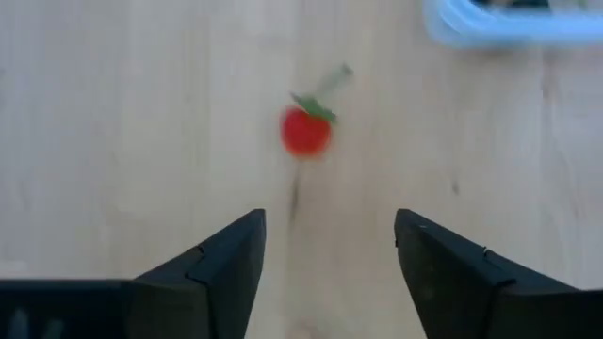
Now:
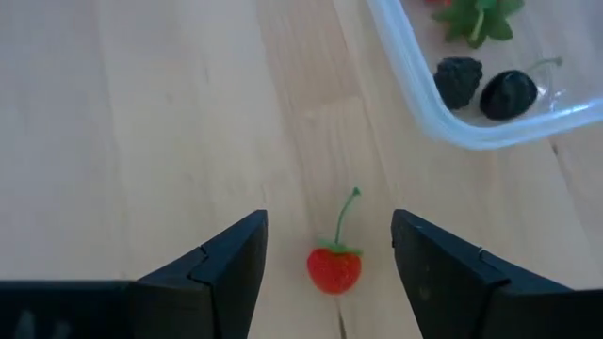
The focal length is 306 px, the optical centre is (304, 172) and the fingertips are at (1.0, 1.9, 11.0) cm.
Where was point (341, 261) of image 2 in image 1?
[315, 125]
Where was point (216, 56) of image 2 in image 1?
out of view
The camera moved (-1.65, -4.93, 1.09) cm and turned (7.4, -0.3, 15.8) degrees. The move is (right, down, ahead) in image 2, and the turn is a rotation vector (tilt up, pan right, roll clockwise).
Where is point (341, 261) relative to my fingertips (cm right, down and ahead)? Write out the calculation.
In image 1: (315, 125)
Lens distortion: small
With the camera's turn undone = (315, 125) rotated by (-7.4, 0.3, -15.8) degrees = (309, 163)
Disparity in y = 163 - 261 = -98 px
Pixels from centre = 163 - 172 = -9 px
Depth = (focal length * move down - pixels from centre * move ahead) / disparity = (306 * (-4.93) - (-9) * 1.09) / (-98) = (-1508.58 - (-9.81)) / (-98) = -1498.77 / (-98) = 15.3 cm
Right of the camera = (x - centre x) * depth / focal length = (341 - 304) * 15.3 / 306 = 1.9 cm
Down from the camera = (y - centre y) * depth / focal length = (261 - 172) * 15.3 / 306 = 4.5 cm
From the fingertips = (right, down, depth) - fingertips = (1.9, 4.5, 15.3) - (1.0, 1.9, 11.0) = (0.9, 2.6, 4.3) cm
Would closing now pinch that exact spot? no
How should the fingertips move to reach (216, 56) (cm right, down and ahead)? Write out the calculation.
In image 1: out of view, so can't triangulate
Depth by eye: about 17.8 cm
Right of the camera = (x - centre x) * depth / focal length = (216 - 304) * 17.8 / 306 = -5.1 cm
Down from the camera = (y - centre y) * depth / focal length = (56 - 172) * 17.8 / 306 = -6.7 cm
From the fingertips = (right, down, depth) - fingertips = (-5.1, -6.7, 17.8) - (1.0, 1.9, 11.0) = (-6.1, -8.6, 6.8) cm
Would closing now pinch that exact spot? no
